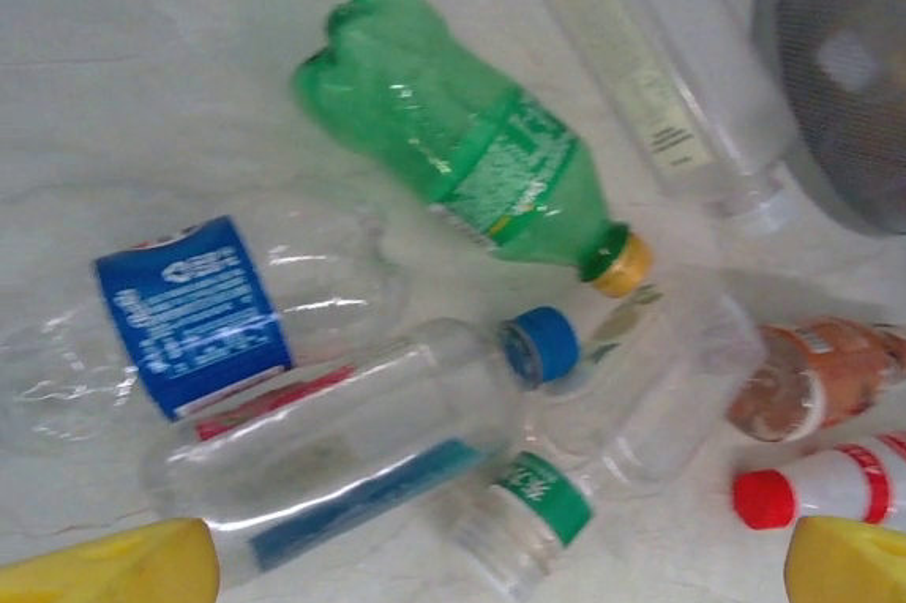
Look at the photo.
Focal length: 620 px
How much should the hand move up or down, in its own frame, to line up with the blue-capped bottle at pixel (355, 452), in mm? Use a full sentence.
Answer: The gripper's vertical error to the blue-capped bottle at pixel (355, 452), expressed in its own frame, is 57 mm down.
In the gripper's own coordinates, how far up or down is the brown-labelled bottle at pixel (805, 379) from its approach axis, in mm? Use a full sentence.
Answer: The up/down offset of the brown-labelled bottle at pixel (805, 379) from the tool axis, in the tool frame, is 77 mm down.
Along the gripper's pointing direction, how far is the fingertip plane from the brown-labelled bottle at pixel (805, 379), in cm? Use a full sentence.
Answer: The axial distance from the jaws to the brown-labelled bottle at pixel (805, 379) is 17.3 cm.
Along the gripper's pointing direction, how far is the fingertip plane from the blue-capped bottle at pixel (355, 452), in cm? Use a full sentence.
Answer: The axial distance from the jaws to the blue-capped bottle at pixel (355, 452) is 9.6 cm.
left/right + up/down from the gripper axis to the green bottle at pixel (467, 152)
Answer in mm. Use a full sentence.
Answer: Aligning the claw with the green bottle at pixel (467, 152) in gripper coordinates takes 11 mm left and 28 mm up.
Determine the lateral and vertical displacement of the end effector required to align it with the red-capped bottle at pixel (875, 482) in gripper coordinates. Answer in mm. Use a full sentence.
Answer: The alignment correction needed for the red-capped bottle at pixel (875, 482) in the end effector's frame is 202 mm right and 150 mm down.
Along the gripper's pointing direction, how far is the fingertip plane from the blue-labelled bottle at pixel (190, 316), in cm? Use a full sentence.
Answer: The axial distance from the jaws to the blue-labelled bottle at pixel (190, 316) is 9.2 cm.
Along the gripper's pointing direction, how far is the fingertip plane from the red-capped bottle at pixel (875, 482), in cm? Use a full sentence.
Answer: The axial distance from the jaws to the red-capped bottle at pixel (875, 482) is 18.7 cm.
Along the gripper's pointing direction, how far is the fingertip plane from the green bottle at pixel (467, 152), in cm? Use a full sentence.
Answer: The axial distance from the jaws to the green bottle at pixel (467, 152) is 16.0 cm.
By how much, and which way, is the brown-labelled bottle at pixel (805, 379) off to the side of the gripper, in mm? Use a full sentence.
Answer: Seen from the wrist camera, the brown-labelled bottle at pixel (805, 379) is offset from the fingertips by 142 mm right.
